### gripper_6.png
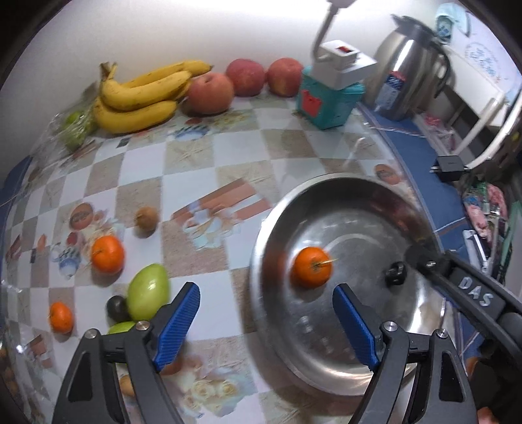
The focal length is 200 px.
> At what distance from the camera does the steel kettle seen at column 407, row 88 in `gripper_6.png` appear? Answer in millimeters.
It's 258 mm away.
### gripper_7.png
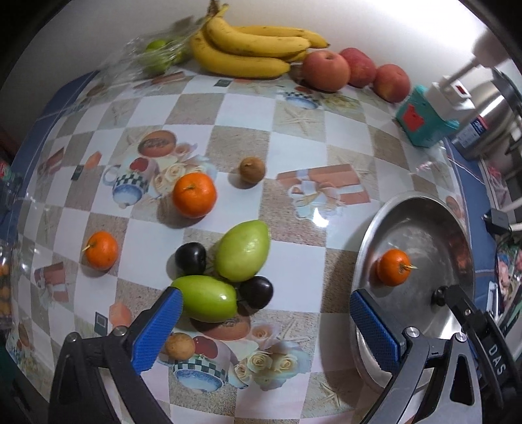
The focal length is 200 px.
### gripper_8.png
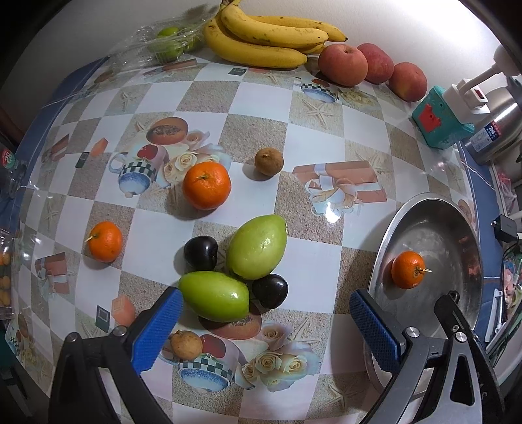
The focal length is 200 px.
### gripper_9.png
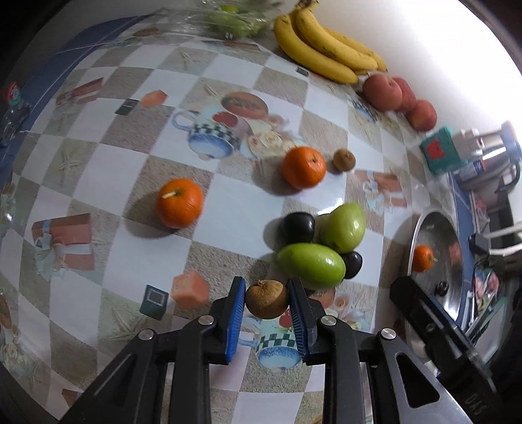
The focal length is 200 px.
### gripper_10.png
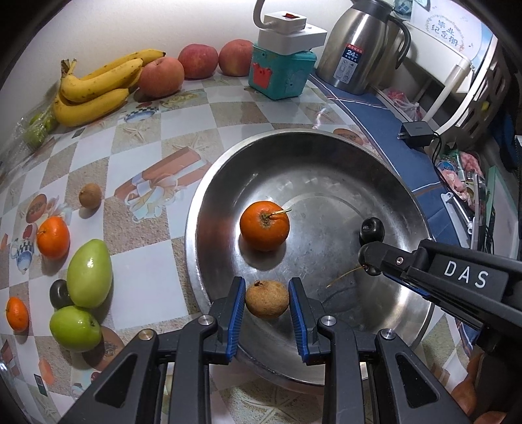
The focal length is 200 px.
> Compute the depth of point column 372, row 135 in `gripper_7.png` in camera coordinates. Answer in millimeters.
226 mm from the camera.
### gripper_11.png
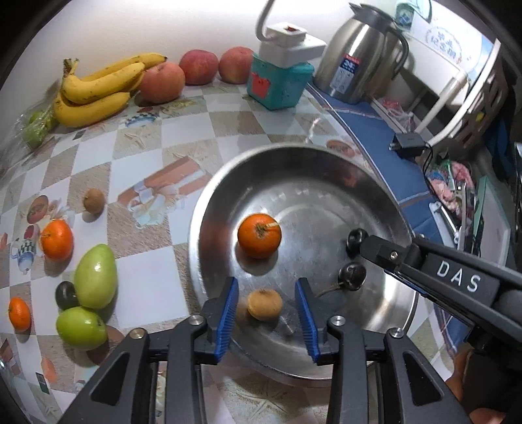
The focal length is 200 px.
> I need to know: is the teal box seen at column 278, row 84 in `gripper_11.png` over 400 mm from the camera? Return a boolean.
False
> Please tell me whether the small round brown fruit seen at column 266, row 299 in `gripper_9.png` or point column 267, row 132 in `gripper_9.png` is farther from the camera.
Point column 267, row 132 in `gripper_9.png` is deeper.
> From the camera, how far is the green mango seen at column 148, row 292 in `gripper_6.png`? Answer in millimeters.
I'd estimate 136 mm.
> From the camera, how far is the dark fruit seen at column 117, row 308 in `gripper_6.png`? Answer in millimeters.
That's 136 mm.
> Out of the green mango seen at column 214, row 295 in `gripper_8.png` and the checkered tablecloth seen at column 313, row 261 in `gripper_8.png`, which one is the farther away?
The checkered tablecloth is the more distant one.
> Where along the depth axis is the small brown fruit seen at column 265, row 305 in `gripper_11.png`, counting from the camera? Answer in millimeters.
137 mm from the camera.
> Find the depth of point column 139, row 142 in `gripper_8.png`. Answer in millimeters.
I'd estimate 180 mm.
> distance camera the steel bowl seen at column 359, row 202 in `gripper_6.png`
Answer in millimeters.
Close to 216 mm.
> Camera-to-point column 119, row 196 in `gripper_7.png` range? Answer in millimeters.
177 mm or so.
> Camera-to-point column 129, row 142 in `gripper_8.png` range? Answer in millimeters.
Depth: 179 mm.
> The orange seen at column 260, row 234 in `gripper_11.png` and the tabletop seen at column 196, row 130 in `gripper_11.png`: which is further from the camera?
I think the tabletop.
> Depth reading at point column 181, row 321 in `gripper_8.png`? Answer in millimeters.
The camera is 148 mm from point column 181, row 321 in `gripper_8.png`.
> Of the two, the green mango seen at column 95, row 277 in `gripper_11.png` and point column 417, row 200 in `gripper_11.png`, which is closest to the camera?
The green mango seen at column 95, row 277 in `gripper_11.png` sits closer.
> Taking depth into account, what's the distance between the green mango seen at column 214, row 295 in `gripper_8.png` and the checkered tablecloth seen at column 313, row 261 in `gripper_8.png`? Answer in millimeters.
Estimated: 89 mm.
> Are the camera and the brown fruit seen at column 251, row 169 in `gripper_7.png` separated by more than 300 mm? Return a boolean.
False
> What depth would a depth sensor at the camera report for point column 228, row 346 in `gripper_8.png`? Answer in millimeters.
Maybe 146 mm.
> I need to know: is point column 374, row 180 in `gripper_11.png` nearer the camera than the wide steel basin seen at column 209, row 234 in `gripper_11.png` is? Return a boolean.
False
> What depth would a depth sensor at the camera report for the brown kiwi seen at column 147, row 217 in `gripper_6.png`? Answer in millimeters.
About 172 mm.
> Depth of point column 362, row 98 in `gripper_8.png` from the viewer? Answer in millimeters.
Depth: 220 mm.
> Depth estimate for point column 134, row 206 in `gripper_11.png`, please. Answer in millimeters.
Roughly 166 mm from the viewpoint.
